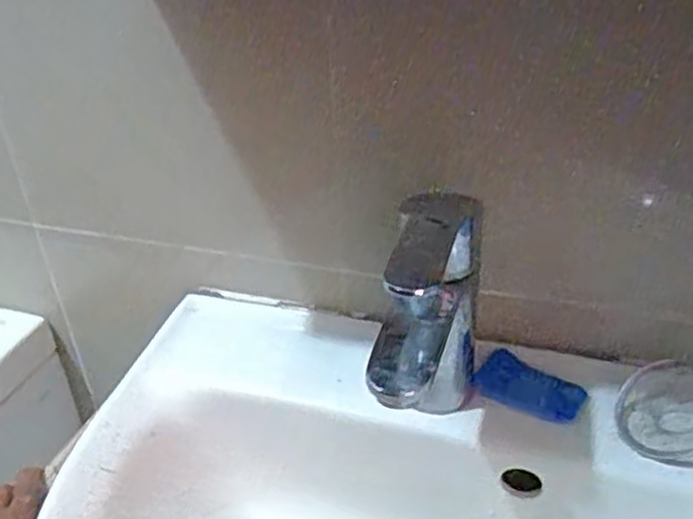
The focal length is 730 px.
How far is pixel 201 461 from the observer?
548 mm

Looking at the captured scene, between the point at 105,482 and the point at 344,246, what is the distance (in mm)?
245

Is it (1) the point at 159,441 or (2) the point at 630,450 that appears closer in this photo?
(2) the point at 630,450

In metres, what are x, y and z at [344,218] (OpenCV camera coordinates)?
(-0.002, -0.028, 0.542)

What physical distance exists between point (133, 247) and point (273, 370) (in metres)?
0.32

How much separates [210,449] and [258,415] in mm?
49

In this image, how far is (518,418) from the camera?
0.49 metres

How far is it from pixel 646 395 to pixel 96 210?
473mm

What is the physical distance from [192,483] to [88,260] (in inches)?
14.72

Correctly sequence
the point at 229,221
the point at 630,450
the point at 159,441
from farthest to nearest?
the point at 229,221 > the point at 159,441 > the point at 630,450

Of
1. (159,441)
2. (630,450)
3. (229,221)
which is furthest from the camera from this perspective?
(229,221)

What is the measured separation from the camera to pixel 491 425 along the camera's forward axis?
1.618 ft

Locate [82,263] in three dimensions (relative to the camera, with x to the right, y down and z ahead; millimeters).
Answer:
(-302, 6, 824)

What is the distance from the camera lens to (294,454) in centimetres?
54.8

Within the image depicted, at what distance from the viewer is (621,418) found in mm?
487

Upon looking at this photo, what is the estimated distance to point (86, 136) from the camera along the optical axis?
0.62 m

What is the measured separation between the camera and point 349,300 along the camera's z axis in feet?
1.90

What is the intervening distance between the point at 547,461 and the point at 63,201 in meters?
0.46

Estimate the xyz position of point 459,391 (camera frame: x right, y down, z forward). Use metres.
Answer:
(0.081, 0.097, 0.520)

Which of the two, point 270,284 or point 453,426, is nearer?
point 453,426

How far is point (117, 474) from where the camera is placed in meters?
0.50

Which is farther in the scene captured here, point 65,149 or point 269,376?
point 65,149

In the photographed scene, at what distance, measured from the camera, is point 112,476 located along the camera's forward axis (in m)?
0.50
